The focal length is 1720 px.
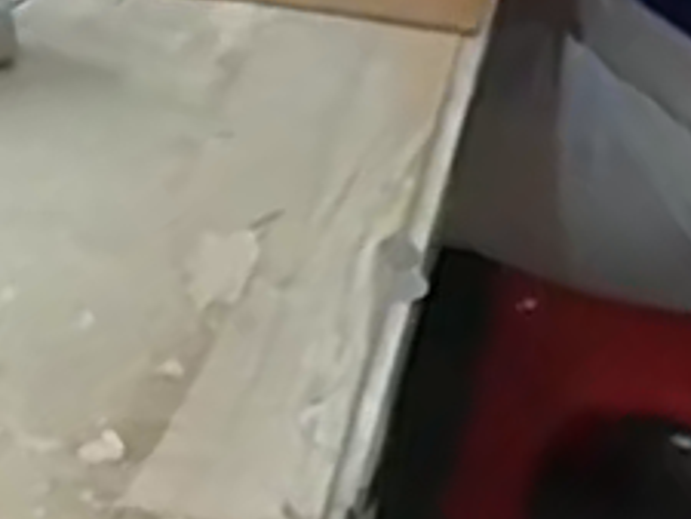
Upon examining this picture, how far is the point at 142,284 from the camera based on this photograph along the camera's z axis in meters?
0.678

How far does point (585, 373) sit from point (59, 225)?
61.5 centimetres

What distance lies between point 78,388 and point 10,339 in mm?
39

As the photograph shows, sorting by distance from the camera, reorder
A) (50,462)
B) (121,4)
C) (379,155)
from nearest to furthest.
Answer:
(50,462), (379,155), (121,4)

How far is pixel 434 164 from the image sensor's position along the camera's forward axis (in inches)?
29.96

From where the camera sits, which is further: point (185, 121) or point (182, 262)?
point (185, 121)

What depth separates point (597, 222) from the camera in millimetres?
1064

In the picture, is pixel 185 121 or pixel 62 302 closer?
pixel 62 302

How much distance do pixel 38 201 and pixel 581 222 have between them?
1.460 ft

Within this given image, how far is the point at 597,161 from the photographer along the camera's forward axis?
1.048 meters

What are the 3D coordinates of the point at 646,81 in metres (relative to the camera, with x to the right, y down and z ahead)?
(0.185, -0.110, 1.057)

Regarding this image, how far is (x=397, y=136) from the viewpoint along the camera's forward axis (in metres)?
0.761

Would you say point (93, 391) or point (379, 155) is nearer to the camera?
point (93, 391)

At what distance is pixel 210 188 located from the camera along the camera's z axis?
0.732m

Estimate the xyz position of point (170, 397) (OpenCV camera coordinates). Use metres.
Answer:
(-0.063, 0.050, 0.624)

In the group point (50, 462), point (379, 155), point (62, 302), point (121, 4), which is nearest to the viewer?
point (50, 462)

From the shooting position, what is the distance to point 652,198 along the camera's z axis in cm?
104.9

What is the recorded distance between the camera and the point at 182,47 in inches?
32.19

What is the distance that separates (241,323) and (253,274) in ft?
0.113

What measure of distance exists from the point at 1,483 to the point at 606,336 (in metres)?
0.701

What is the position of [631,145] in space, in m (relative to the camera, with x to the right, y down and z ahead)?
(0.174, -0.069, 1.044)

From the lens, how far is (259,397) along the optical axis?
2.046ft
